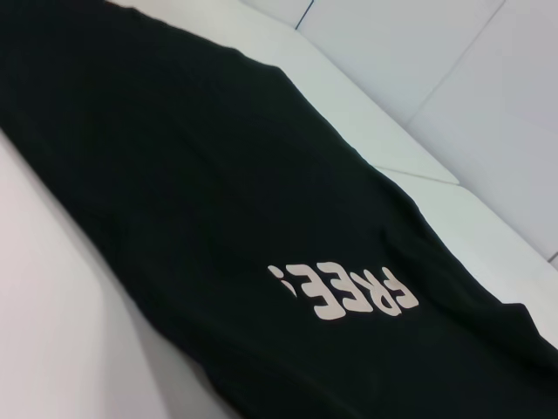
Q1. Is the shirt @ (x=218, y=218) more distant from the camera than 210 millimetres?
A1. yes

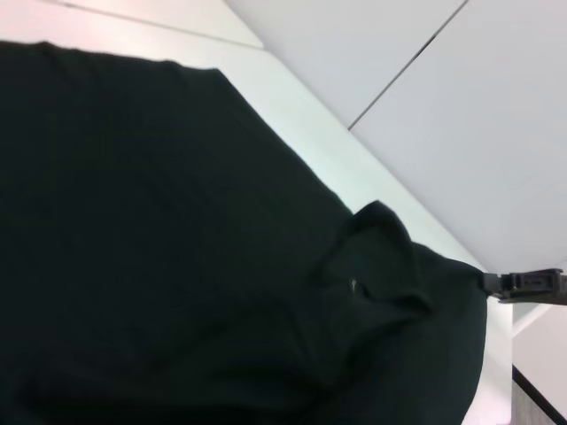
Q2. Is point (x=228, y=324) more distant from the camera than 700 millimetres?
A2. no

